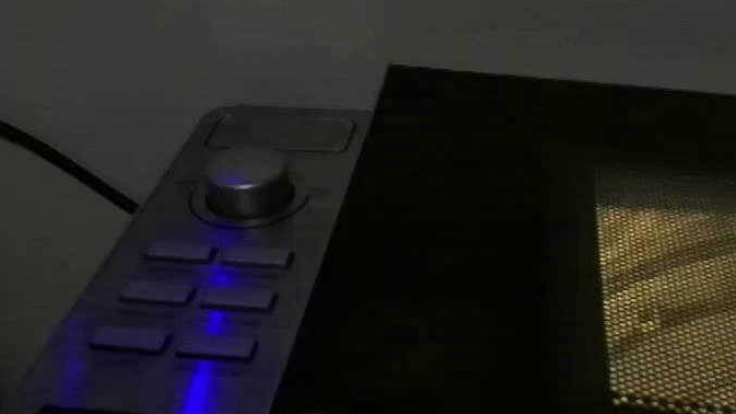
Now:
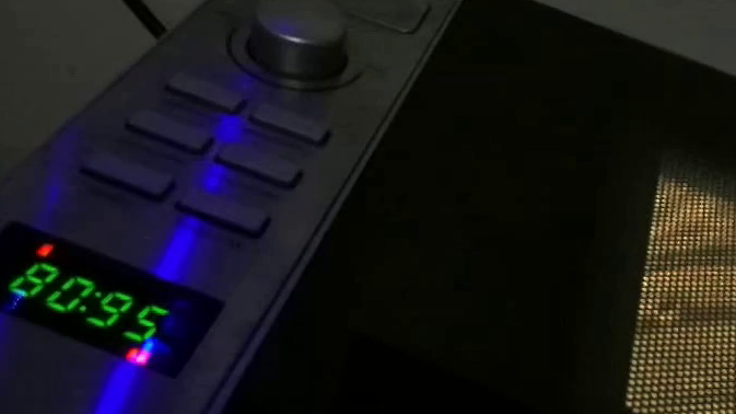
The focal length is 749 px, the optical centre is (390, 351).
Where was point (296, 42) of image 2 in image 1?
[247, 188]
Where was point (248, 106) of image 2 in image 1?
[219, 253]
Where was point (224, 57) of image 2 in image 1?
[189, 217]
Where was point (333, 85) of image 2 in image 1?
[287, 214]
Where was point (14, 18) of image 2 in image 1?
[6, 233]
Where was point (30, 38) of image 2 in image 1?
[23, 246]
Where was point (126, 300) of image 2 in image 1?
out of view
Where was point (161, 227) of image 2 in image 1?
[168, 375]
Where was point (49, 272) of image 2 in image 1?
out of view
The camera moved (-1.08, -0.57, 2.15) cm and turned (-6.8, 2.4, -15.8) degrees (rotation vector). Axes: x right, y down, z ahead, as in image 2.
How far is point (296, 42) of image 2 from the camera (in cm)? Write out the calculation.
Match in image 1: (247, 188)
Lens distortion: small
Corrected for the turn = (247, 188) rotated by (6.8, -2.4, 15.8) degrees = (273, 52)
Parallax in x = 273 - 296 = -23 px
Pixels from centre = 273 - 390 = -117 px
Depth = (focal length * move right - pixels from centre * move ahead) / parallax = (749 * (-1.08) - (-117) * 2.15) / (-23) = (-808.92 - (-251.55)) / (-23) = -557.37 / (-23) = 24.2 cm
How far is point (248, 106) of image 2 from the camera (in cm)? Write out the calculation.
Match in image 1: (219, 253)
Lens distortion: small
Corrected for the turn = (219, 253) rotated by (6.8, -2.4, 15.8) degrees = (228, 111)
Parallax in x = 228 - 248 = -20 px
Pixels from centre = 228 - 390 = -162 px
Depth = (focal length * move right - pixels from centre * move ahead) / parallax = (749 * (-1.08) - (-162) * 2.15) / (-20) = (-808.92 - (-348.3)) / (-20) = -460.62 / (-20) = 23.0 cm
